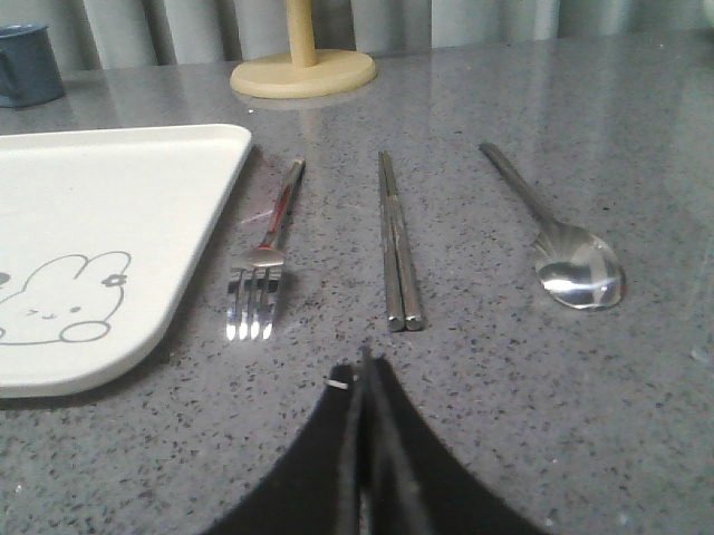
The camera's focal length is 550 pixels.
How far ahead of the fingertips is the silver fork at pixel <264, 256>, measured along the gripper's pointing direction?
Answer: 5.2 in
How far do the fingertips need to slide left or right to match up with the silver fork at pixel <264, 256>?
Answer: Left 1.7 in
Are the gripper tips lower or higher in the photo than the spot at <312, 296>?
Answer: Lower
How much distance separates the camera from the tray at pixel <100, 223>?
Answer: 12.4 in
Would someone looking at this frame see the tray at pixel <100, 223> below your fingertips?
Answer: No
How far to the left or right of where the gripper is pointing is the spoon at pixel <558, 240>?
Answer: Right 3.8 in
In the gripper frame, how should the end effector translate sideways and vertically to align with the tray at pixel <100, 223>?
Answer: Left 5.9 in and down 0.9 in
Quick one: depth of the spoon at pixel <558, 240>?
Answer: 10.6 in
